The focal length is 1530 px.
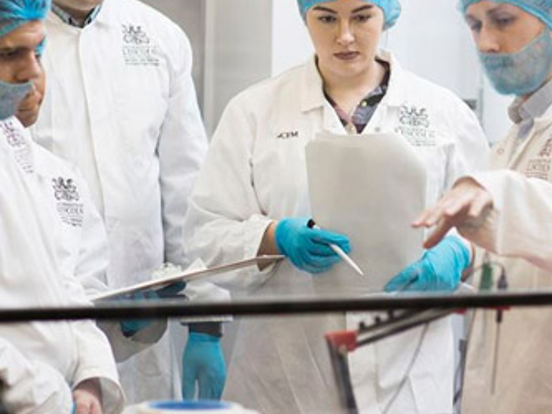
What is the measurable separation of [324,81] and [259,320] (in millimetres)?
489

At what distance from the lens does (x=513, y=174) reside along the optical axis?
2.13m

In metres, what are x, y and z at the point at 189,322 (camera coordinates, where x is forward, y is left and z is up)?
(2.72, 0.15, -0.20)

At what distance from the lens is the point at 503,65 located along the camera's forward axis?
8.13ft

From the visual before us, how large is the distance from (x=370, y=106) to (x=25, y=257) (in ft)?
3.13

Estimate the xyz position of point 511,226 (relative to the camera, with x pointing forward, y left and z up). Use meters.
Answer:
(2.07, -0.32, -0.03)

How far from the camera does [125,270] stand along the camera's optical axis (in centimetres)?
307

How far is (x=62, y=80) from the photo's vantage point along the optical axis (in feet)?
10.1

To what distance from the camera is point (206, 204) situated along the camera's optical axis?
2.84m

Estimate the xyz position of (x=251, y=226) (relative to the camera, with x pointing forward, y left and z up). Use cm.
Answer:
(275, 4, -3)

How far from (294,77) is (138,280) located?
0.53 meters

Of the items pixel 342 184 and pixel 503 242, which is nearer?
pixel 503 242

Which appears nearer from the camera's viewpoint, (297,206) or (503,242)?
(503,242)

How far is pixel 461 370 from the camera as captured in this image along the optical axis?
202 centimetres

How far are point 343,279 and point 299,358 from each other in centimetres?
20

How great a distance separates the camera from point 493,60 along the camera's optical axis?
2495mm

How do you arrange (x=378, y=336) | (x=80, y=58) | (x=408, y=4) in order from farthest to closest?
(x=408, y=4) → (x=80, y=58) → (x=378, y=336)

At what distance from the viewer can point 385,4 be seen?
2.90 m

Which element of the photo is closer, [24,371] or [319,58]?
[24,371]

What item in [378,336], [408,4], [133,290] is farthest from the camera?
[408,4]

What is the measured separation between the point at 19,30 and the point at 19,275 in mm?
359

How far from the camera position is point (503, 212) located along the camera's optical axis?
209 centimetres

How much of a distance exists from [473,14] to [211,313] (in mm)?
1306
